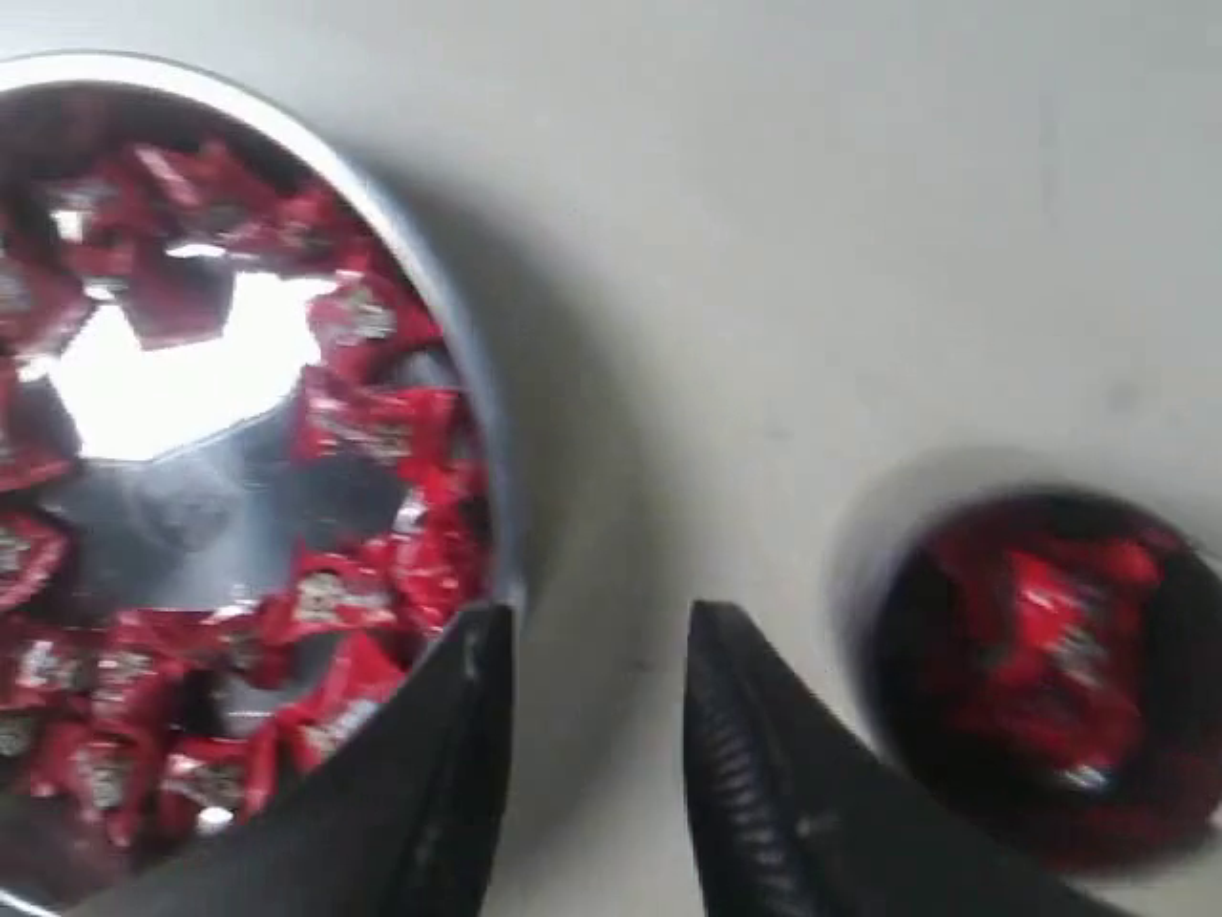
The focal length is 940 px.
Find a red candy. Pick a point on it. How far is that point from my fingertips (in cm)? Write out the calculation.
Where the fingertips would meet: pixel (605, 668), depth ~ 12.0 cm
Red candy: pixel (363, 679), depth ~ 25.3 cm
Ahead = object depth - fingertip depth = 25.3 - 12.0 = 13.3 cm
Right of the fingertips ~ -6.5 cm
Down from the fingertips ~ 3.8 cm
Total distance = sqrt(ahead**2 + right**2 + down**2) = sqrt(13.3**2 + (-6.5)**2 + 3.8**2) = 15.3 cm
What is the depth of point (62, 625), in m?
0.28
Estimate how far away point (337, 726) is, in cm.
25.3
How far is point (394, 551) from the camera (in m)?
0.25
